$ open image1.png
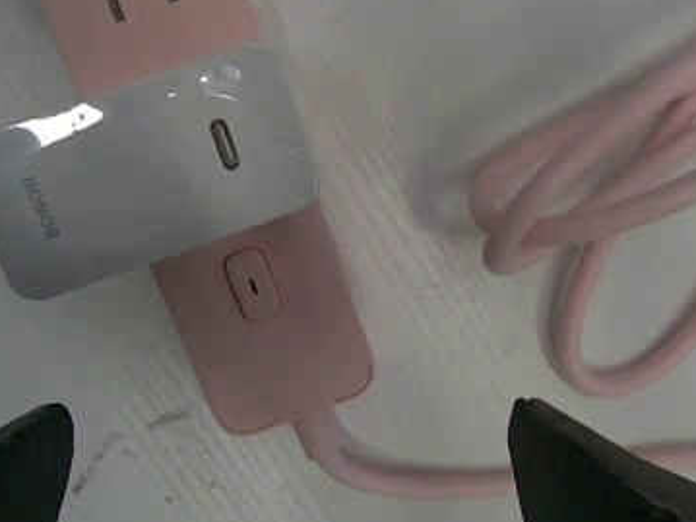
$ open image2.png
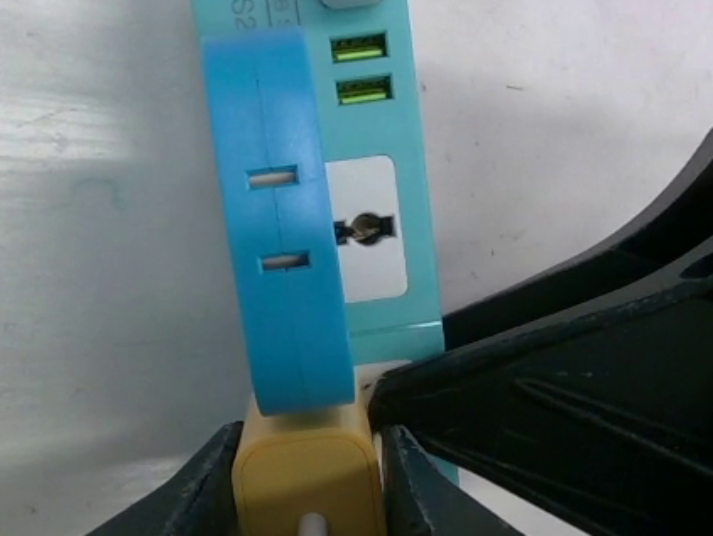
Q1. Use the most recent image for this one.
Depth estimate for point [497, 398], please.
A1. 14.6 centimeters

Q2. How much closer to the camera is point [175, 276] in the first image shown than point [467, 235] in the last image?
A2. 7.0 centimeters

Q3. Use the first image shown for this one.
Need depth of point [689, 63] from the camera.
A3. 19.1 centimeters

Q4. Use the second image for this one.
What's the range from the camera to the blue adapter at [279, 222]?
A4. 10.3 centimeters

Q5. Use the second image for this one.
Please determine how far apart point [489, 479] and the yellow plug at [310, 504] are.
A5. 5.2 centimeters

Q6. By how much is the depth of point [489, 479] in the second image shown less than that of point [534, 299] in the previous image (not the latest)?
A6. 7.7 centimeters

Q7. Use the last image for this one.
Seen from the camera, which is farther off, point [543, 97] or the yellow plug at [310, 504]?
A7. Point [543, 97]

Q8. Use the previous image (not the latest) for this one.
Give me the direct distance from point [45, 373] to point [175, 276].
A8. 6.0 centimeters

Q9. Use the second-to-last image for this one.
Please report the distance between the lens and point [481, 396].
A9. 23.1 centimeters

